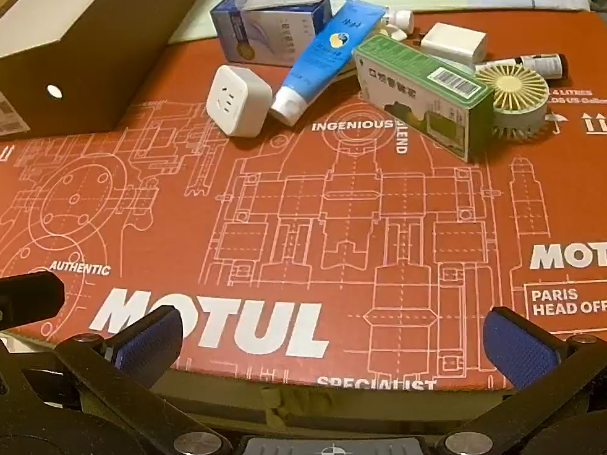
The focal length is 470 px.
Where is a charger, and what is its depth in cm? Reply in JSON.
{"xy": [239, 99], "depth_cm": 37.3}
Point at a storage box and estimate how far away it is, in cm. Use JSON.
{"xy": [60, 63], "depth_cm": 38.3}
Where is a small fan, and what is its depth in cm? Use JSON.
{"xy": [520, 91], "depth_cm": 33.9}
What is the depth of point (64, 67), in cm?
38.8
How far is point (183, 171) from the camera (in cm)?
39.3
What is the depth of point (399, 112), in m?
0.377
